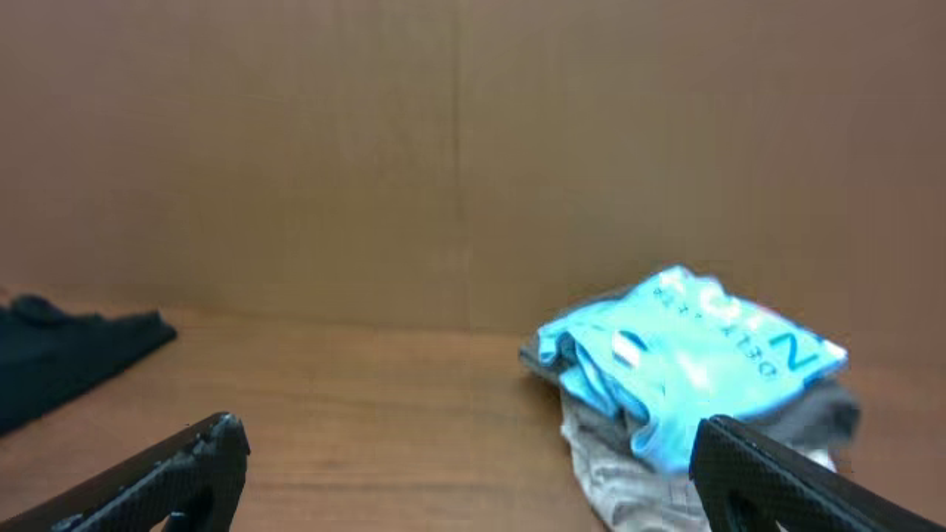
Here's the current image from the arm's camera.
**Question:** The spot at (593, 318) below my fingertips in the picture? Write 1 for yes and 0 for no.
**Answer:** 0

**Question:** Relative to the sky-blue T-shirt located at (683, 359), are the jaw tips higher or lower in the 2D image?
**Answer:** lower

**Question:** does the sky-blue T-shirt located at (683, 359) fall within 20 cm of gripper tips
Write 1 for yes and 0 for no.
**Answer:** 0

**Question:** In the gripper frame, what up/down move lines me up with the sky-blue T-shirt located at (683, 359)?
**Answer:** 18.2 cm down

